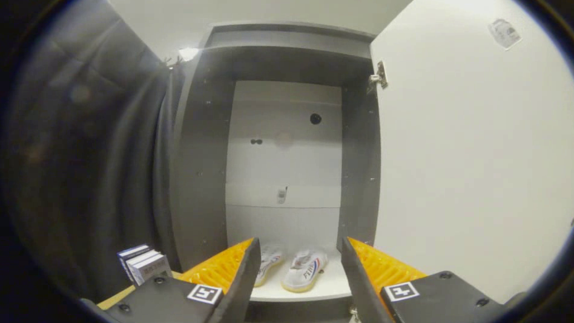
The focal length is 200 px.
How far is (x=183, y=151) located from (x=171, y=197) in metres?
0.083

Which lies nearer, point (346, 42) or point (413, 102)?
point (413, 102)

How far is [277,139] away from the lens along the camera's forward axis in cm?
58.5

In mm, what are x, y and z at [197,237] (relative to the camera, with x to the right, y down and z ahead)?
(-169, 158, 316)

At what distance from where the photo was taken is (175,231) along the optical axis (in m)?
0.254

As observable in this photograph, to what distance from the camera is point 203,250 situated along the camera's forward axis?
33.6 cm

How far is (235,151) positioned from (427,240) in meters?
0.530

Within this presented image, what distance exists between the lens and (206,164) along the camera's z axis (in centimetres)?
39.7

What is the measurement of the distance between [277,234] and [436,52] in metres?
0.613

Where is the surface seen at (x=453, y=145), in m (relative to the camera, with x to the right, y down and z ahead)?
(0.188, -0.022, 0.167)

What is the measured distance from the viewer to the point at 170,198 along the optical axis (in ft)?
0.843

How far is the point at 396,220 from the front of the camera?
0.872 ft

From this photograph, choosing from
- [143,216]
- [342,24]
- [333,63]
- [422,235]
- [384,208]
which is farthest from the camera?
[342,24]

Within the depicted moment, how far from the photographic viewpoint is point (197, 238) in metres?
0.318

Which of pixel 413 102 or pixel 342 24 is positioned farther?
pixel 342 24

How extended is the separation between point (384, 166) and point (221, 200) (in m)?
0.409

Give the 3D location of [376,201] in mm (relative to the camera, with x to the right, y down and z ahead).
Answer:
(166, 87, 339)

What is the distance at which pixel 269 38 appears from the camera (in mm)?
325

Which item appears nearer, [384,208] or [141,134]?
[384,208]

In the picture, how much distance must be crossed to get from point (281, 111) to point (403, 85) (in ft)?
1.307

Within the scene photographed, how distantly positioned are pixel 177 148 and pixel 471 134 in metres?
0.378

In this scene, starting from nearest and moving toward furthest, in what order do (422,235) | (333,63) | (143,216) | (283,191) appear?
(422,235) < (333,63) < (283,191) < (143,216)

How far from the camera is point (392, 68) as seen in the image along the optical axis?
11.09 inches
